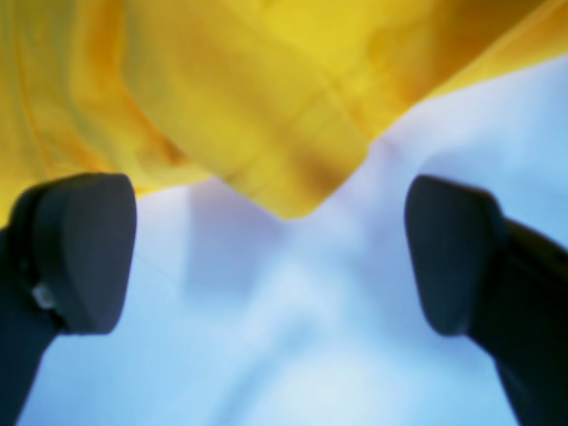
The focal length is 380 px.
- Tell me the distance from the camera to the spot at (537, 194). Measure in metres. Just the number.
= 0.132
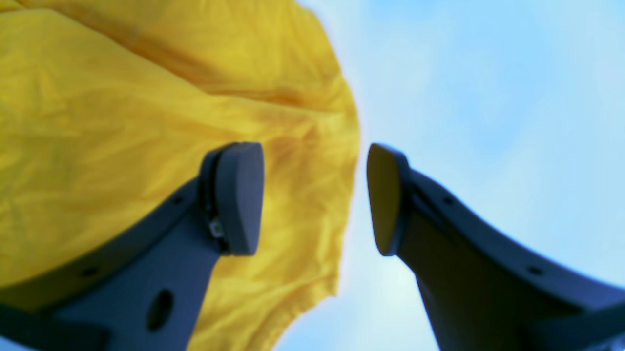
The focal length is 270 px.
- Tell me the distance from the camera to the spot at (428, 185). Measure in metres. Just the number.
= 0.083
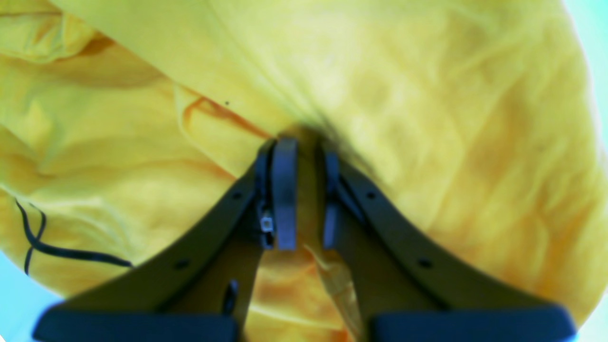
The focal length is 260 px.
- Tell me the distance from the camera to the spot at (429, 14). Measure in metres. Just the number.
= 0.106
